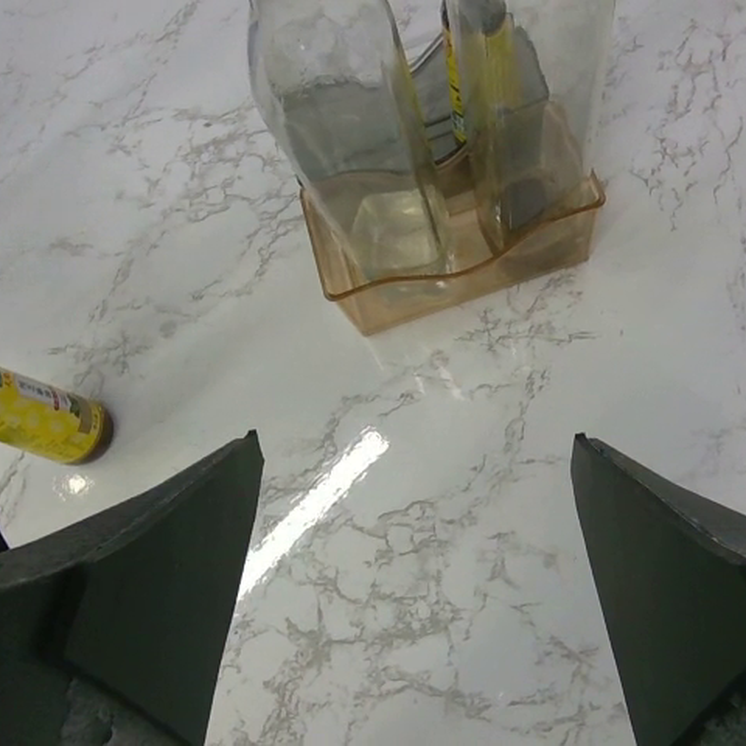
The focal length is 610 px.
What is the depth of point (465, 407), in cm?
36.6
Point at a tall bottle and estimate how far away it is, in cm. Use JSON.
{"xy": [333, 89], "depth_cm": 22.3}
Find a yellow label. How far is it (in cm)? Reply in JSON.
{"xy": [22, 412], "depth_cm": 33.4}
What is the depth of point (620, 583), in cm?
11.7
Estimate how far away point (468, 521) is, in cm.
34.3
